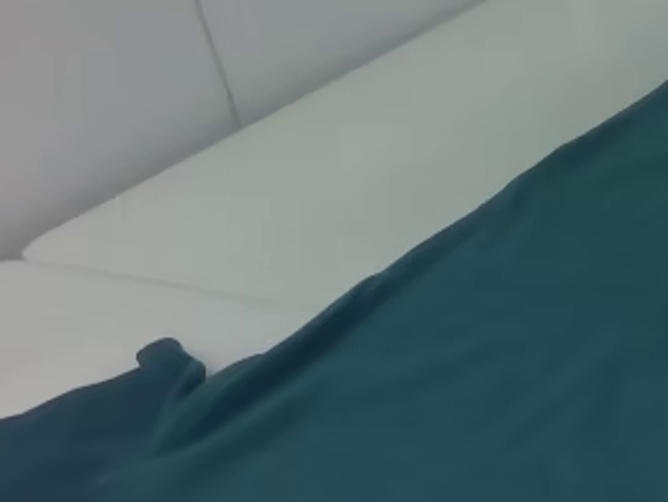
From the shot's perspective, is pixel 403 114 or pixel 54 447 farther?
pixel 403 114

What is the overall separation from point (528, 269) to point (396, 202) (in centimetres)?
16.2

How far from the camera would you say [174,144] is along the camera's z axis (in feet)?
3.44

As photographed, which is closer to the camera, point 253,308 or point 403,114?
point 253,308

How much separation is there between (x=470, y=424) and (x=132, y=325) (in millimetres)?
270

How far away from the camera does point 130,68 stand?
101.8 cm

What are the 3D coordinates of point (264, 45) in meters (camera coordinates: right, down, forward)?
(-0.054, -0.159, 1.087)

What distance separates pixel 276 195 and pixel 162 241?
7.5 centimetres

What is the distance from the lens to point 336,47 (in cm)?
112.7

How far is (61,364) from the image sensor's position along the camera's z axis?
746 mm

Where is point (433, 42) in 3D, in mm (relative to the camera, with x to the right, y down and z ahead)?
(81, -171, 1144)

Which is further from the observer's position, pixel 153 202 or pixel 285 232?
pixel 153 202

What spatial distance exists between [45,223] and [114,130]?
82mm

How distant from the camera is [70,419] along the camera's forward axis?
0.66m

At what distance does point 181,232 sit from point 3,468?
0.27 m

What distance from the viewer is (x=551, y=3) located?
3.776 feet

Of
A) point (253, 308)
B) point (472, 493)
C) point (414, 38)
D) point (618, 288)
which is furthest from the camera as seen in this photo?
point (414, 38)

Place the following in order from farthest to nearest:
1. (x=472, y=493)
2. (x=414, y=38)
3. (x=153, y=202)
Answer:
(x=414, y=38), (x=153, y=202), (x=472, y=493)

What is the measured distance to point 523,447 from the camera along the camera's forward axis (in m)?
0.52

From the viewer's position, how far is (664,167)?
734 millimetres

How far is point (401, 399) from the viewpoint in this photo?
1.915ft

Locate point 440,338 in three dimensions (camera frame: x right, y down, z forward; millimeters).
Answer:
(47, 39, 628)

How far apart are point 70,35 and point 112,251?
0.591 ft
